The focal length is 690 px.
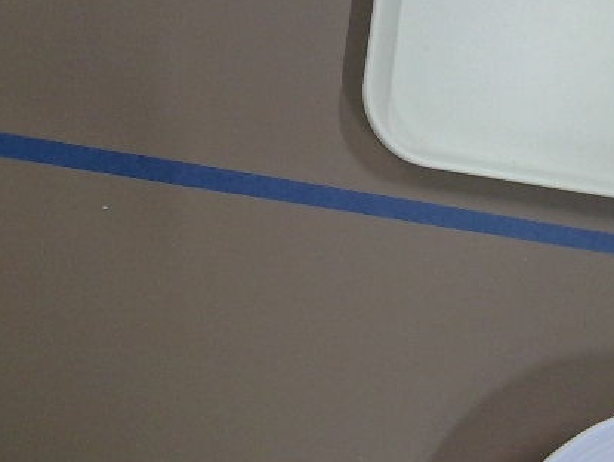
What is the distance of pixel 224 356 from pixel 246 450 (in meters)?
0.04

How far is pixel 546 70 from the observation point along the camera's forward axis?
32.7 cm

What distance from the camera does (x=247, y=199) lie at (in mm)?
301

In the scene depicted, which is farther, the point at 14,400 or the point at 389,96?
the point at 389,96

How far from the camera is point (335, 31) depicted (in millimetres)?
310

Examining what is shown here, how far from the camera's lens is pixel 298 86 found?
1.006 feet

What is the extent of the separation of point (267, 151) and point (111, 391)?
121mm

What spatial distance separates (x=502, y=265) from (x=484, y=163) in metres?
0.05

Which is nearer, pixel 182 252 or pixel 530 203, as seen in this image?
pixel 182 252

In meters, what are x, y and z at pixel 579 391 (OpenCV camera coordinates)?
(0.133, 0.078, 0.331)

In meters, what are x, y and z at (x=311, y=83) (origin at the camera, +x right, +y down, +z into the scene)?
(0.002, -0.066, 0.308)

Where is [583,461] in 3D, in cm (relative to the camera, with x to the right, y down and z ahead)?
(12.5, 10.4, 30.5)

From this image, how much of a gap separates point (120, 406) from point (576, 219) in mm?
228

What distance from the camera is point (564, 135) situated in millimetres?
328

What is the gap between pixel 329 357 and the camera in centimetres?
30.6

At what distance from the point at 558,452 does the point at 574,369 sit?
45 mm

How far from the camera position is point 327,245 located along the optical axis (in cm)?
30.8

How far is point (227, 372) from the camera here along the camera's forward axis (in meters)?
0.30

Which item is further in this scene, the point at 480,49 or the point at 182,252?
the point at 480,49

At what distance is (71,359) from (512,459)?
0.21 metres

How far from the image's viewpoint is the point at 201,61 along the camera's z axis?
11.77 inches
